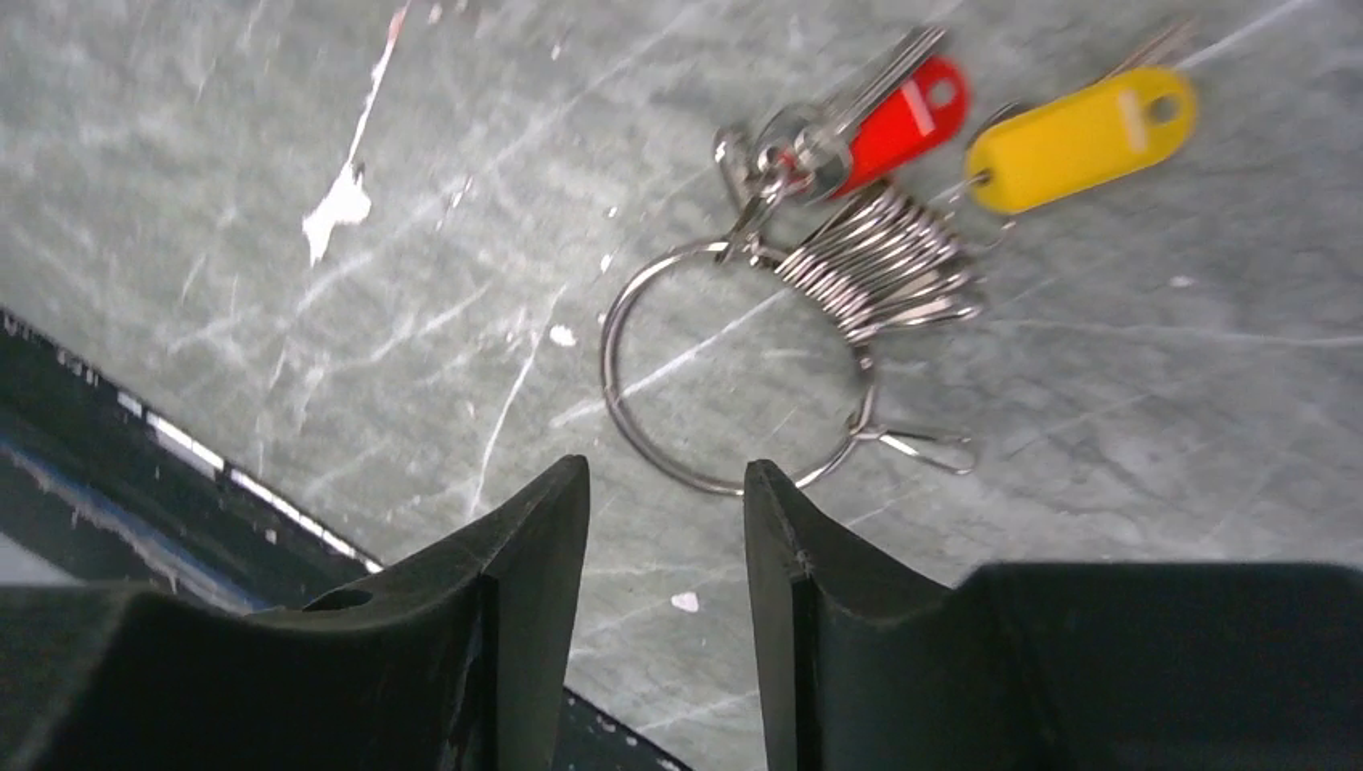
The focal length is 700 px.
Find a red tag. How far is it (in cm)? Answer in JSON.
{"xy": [915, 121], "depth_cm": 17.2}
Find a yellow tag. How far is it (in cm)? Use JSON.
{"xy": [1109, 129], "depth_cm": 16.0}
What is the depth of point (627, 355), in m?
0.218
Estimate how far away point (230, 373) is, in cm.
25.7
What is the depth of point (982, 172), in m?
0.172
